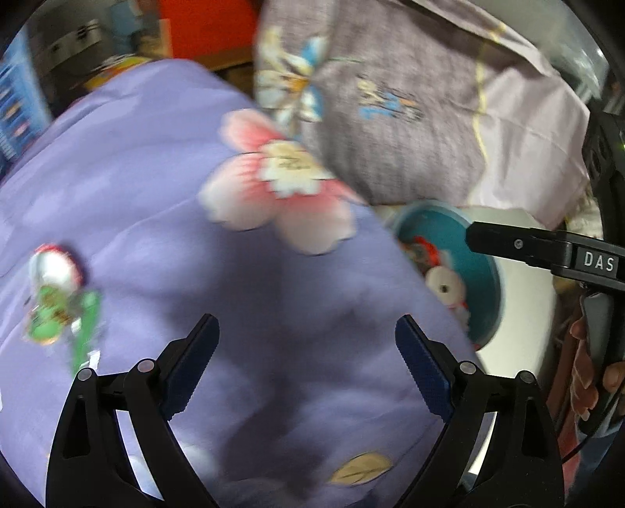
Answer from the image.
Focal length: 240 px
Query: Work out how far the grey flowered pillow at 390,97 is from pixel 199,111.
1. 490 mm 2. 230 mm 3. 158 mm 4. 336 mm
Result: 4
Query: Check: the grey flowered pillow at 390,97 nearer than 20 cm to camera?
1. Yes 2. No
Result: 2
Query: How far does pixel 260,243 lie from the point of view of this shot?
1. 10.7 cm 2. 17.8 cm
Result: 2
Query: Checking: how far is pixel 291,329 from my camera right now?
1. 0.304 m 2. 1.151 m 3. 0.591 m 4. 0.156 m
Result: 4
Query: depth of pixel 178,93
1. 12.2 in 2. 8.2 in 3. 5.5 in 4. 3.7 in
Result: 2
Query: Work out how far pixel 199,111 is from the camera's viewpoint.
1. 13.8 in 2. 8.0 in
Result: 2
